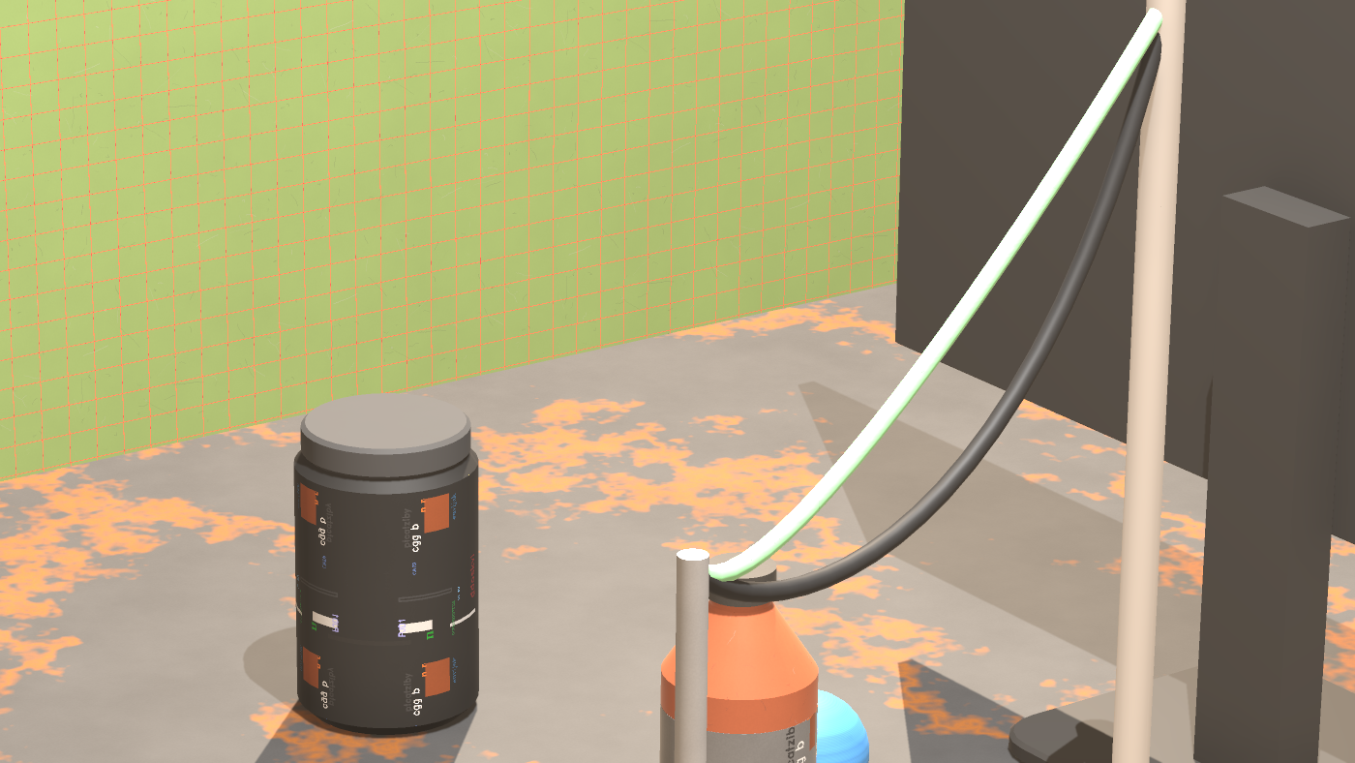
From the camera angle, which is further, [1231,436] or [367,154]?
[367,154]

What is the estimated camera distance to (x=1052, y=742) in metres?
2.247

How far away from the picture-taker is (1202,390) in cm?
221.8

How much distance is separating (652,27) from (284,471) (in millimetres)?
411

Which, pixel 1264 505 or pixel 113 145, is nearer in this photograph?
pixel 1264 505

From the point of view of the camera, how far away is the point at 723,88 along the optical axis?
9.499 feet

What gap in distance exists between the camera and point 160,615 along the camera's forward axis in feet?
7.889

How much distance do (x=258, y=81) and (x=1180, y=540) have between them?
58.1 cm

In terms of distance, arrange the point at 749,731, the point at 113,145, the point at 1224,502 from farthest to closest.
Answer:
the point at 113,145
the point at 1224,502
the point at 749,731

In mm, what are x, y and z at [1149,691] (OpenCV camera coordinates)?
(204, 134, 2107)

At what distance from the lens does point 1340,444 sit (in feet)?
7.047

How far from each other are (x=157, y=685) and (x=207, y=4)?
49.2cm

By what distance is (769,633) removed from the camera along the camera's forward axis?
6.734 feet

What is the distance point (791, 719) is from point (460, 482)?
258mm

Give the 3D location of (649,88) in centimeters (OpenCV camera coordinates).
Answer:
(-1.6, -17.2, 286.3)

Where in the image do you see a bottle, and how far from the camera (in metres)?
[750, 684], 2.044 metres

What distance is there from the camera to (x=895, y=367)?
276.2 centimetres

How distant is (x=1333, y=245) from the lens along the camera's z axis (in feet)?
6.925
